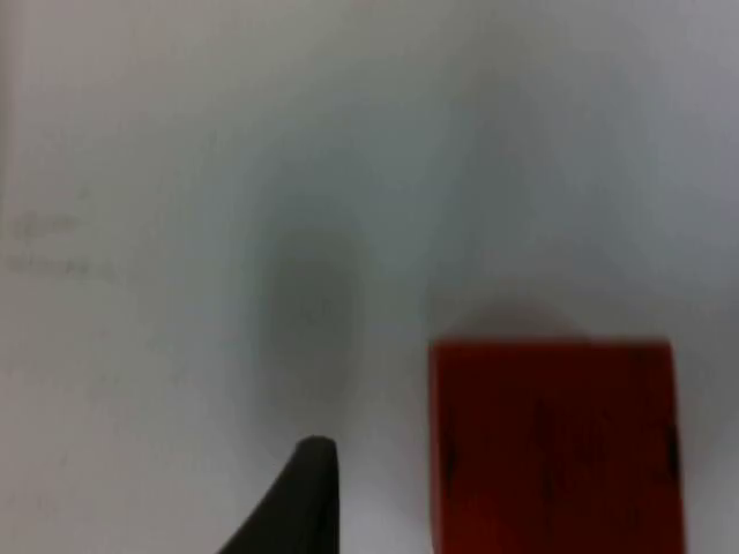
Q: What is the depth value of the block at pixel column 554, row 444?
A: 147 millimeters
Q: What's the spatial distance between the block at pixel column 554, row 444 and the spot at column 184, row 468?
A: 109 millimeters
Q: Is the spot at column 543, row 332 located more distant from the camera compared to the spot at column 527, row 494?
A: yes
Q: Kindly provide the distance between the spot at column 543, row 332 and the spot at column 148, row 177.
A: 126 millimeters
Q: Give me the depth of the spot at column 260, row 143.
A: 214 millimeters
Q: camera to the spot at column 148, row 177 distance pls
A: 214 millimeters
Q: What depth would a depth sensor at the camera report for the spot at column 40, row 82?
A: 219 millimeters
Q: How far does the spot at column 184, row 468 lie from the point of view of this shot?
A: 203 millimeters
